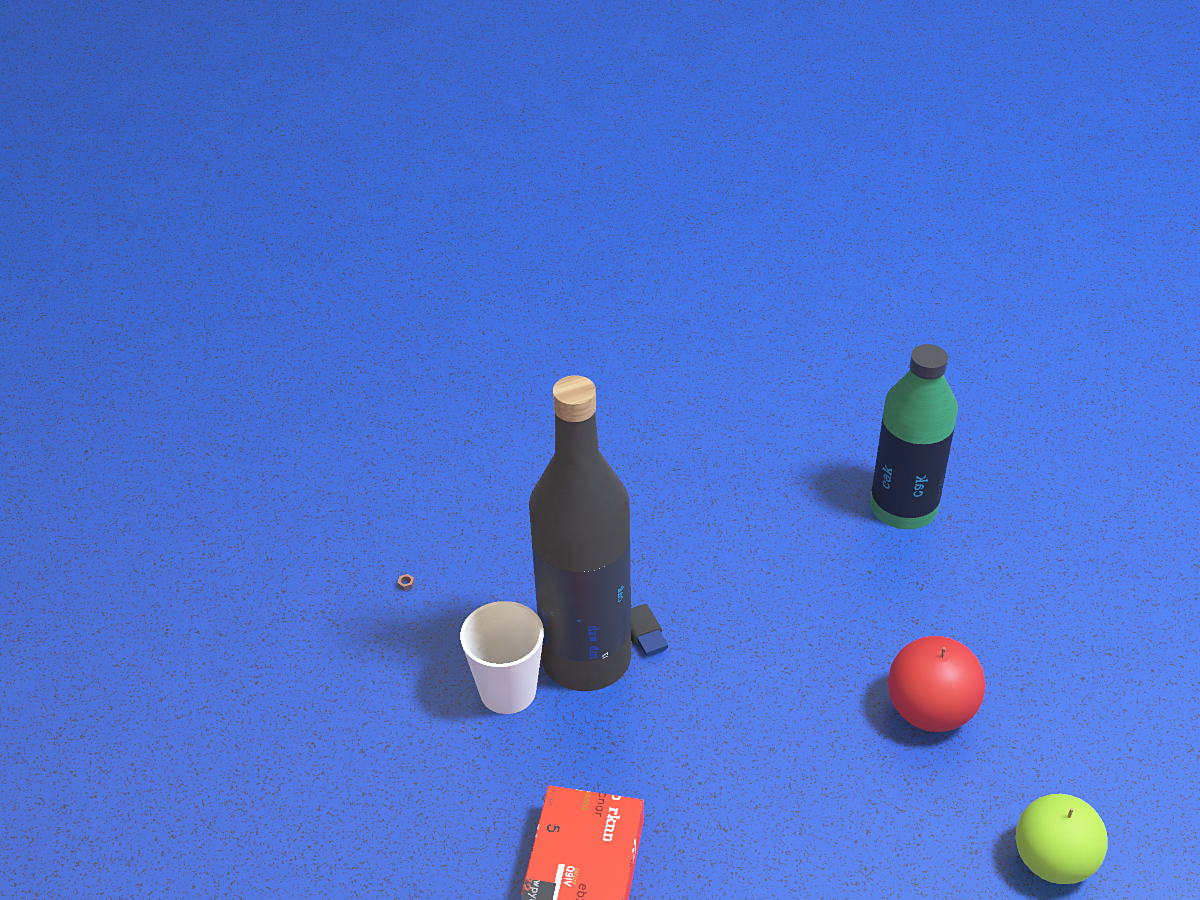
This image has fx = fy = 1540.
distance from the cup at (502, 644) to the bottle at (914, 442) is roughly 1.3 feet
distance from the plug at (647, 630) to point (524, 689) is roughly 0.4 feet
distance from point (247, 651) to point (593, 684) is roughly 1.0 feet
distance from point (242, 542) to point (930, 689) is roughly 2.0 feet
